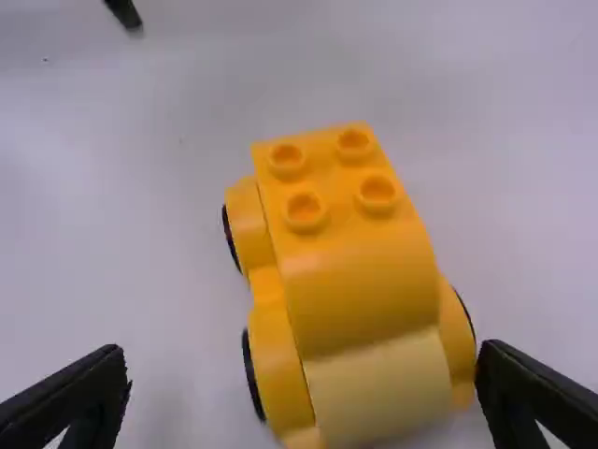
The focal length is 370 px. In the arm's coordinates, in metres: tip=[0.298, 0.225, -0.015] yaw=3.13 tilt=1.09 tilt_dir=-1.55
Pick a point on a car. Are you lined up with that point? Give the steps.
Car: at (350, 291)
Going straight down, the gripper lands at: (302, 363)
Error right in the image ≈ 0.012 m
Error up in the image ≈ 0.008 m
Image right, in the arm's axes = (cos(yaw), sin(yaw)) = (cos(3.13), sin(3.13)) = (-1.000, 0.012)
Image up, in the arm's axes = (-sin(yaw), cos(yaw)) = (-0.012, -1.000)
Move = error right × image right + error up × image up = 0.012 × (-1.000, 0.012) + 0.008 × (-0.012, -1.000) = (-0.012, -0.008) m
New position = tip + move = (0.298, 0.225) + (-0.012, -0.008) = (0.286, 0.217) m
Distance to move = √((-0.012)² + (-0.008)²) = 0.014 m
Lined up (within 0.02 m)? 0.014 < 0.02, so yes
